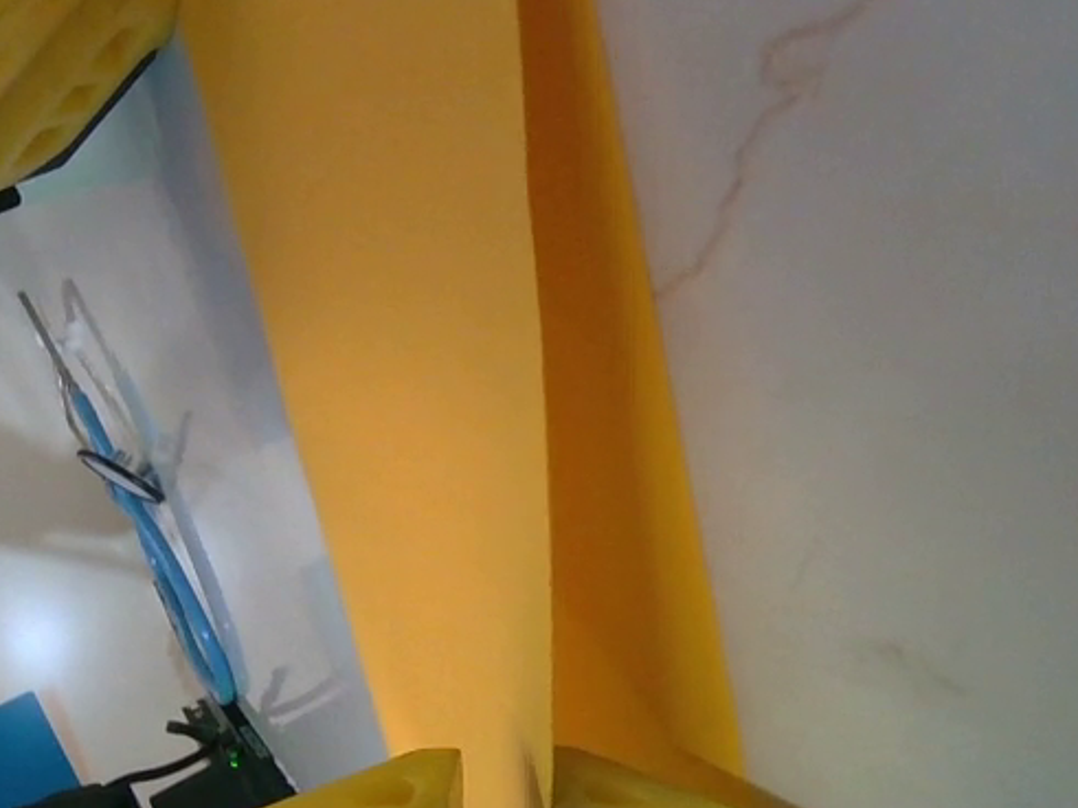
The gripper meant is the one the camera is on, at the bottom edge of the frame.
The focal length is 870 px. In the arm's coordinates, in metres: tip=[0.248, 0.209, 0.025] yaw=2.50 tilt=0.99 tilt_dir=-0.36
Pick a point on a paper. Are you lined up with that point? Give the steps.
Paper: at (405, 350)
Going straight down, the gripper lands at: (600, 726)
Error right in the image ~ -0.041 m
Error up in the image ~ 0.030 m
Image right, in the arm's axes = (cos(yaw), sin(yaw)) = (cos(2.50), sin(2.50)) = (-0.801, 0.598)
Image up, in the arm's axes = (-sin(yaw), cos(yaw)) = (-0.598, -0.801)
Move = error right * image right + error up * image up = -0.041 * (-0.801, 0.598) + 0.030 * (-0.598, -0.801) = (0.015, -0.049) m
Target = tip + move = (0.248, 0.209) + (0.015, -0.049) = (0.263, 0.160) m
Distance to move = sqrt(0.015**2 + (-0.049)**2) = 0.051 m
Lined up (within 0.02 m)? 0.051 >= 0.02, so no
